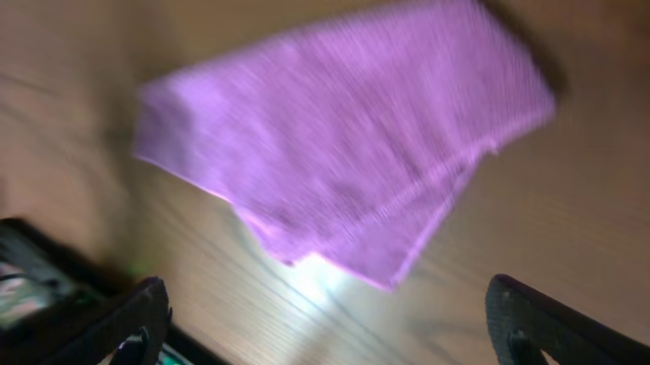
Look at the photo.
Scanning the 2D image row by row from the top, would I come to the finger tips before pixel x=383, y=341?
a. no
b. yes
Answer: b
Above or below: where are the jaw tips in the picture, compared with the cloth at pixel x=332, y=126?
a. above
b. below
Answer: b
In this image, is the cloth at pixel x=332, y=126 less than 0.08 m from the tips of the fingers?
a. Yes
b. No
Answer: b
